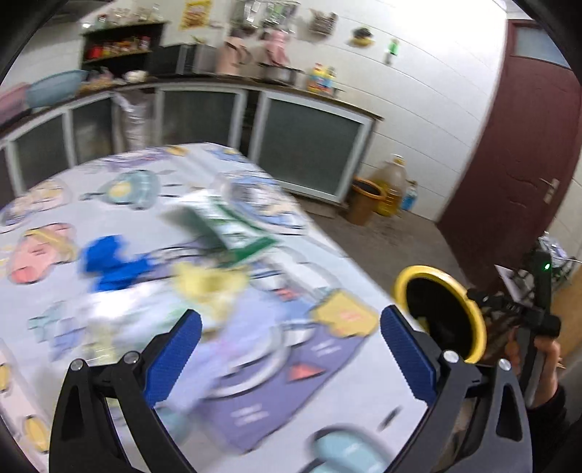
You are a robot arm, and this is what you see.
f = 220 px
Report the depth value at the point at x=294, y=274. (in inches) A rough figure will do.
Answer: 12 inches.
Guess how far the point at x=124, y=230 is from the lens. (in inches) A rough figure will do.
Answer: 11 inches.
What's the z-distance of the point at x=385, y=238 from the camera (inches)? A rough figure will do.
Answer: 59 inches.
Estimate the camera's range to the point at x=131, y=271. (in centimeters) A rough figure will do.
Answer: 22 centimeters.
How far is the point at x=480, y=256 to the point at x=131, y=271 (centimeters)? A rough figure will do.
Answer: 199 centimeters.
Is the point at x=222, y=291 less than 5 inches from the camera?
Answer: Nope.
